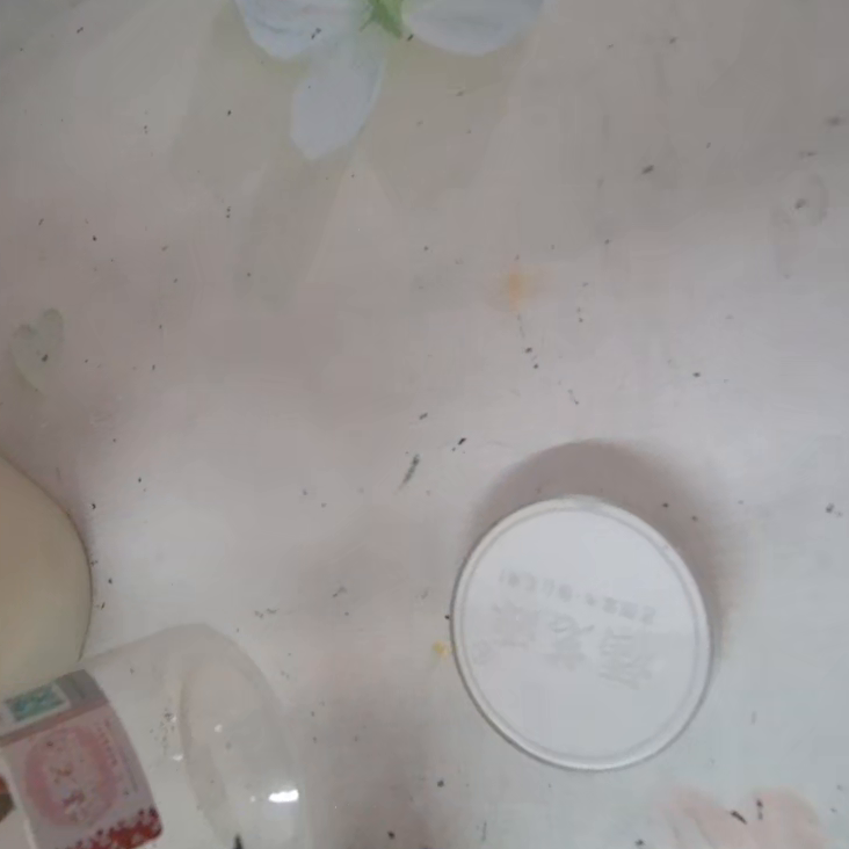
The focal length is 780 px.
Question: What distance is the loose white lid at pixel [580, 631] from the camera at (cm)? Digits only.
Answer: 20.1

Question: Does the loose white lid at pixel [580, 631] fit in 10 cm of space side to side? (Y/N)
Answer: Y.

